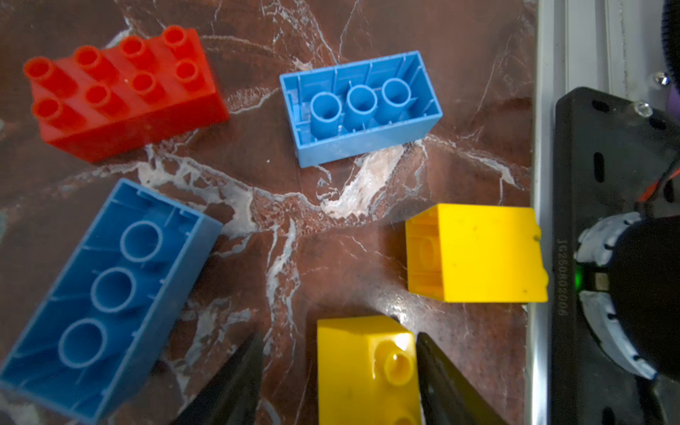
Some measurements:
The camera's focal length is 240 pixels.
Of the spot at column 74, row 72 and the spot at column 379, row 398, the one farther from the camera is the spot at column 74, row 72.
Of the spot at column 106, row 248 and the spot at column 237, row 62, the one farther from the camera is the spot at column 237, row 62.
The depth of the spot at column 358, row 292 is 4.2 inches.
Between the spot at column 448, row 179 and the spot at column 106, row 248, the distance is 5.8 inches.
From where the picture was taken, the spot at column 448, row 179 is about 4.9 inches away.
